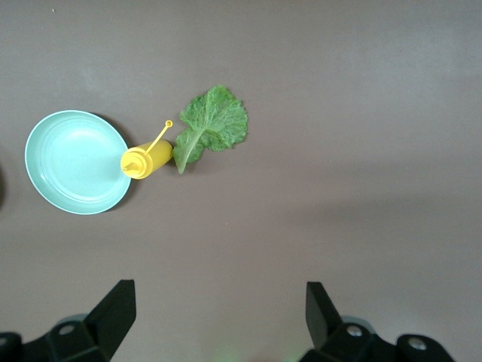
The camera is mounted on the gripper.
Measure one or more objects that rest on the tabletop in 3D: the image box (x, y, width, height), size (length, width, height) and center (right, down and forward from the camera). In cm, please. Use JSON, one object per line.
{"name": "yellow squeeze bottle", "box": [120, 121, 52, 58], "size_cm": [7.7, 4.7, 15.6], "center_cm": [-13.7, -5.4, 48.8]}
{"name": "green lettuce leaf", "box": [173, 85, 75, 88], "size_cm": [15.1, 10.7, 4.2], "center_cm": [-6.4, -10.0, 53.6]}

